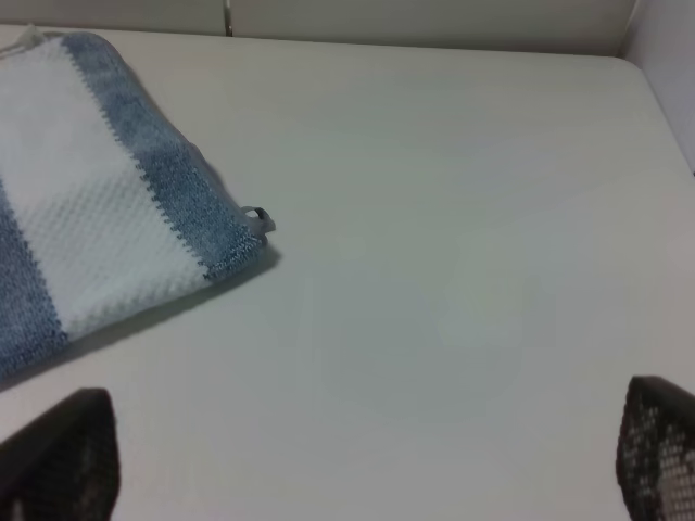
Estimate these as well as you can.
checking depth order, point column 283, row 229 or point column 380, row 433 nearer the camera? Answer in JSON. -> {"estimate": "point column 380, row 433"}
